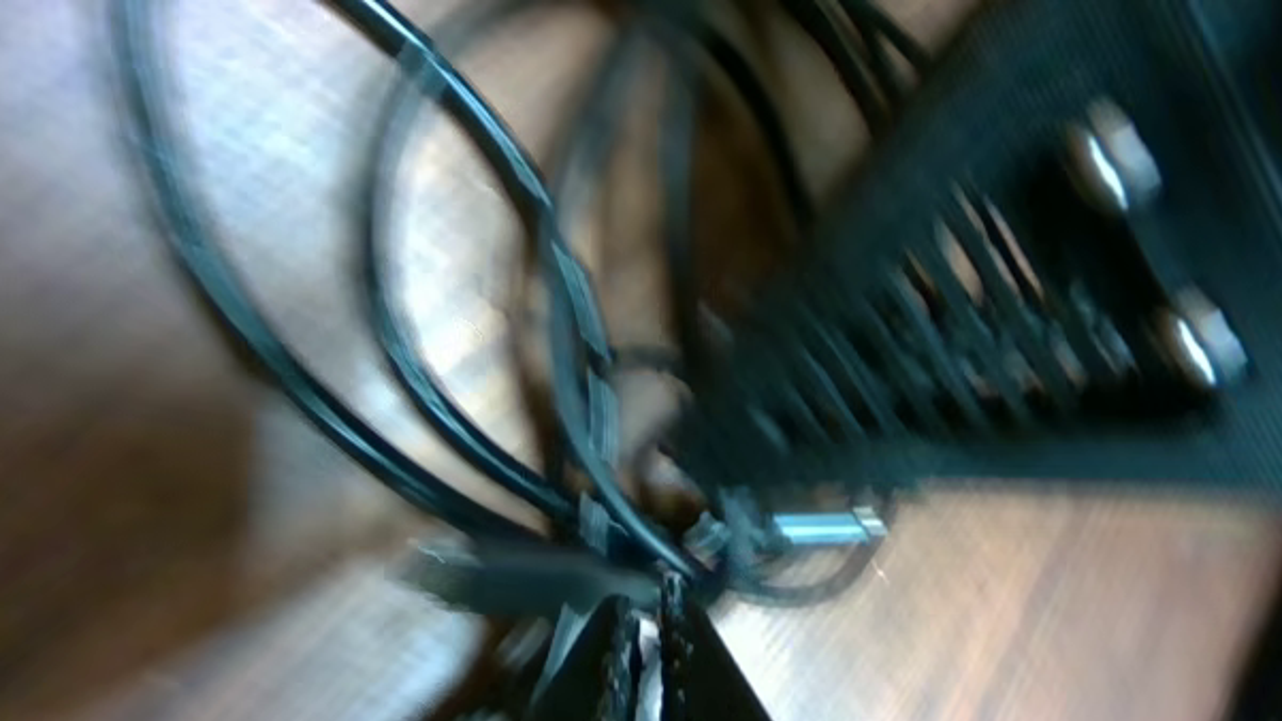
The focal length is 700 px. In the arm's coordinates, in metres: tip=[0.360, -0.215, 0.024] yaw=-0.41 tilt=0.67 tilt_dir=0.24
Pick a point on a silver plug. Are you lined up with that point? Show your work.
Silver plug: at (830, 525)
Where the gripper would land, going straight down: (560, 566)
Error right in the image ~ 0.071 m
Error up in the image ~ -0.004 m
Image right, in the arm's axes = (cos(yaw), sin(yaw)) = (cos(-0.41), sin(-0.41)) = (0.917, -0.399)
Image up, in the arm's axes = (-sin(yaw), cos(yaw)) = (0.399, 0.917)
Move = error right * image right + error up * image up = 0.071 * (0.917, -0.399) + (-0.004) * (0.399, 0.917) = (0.064, -0.032) m
Goal = tip + move = (0.360, -0.215) + (0.064, -0.032) = (0.424, -0.247) m
Length of the move = sqrt(0.064**2 + (-0.032)**2) = 0.072 m
Lined up (within 0.02 m)? 0.072 >= 0.02, so no
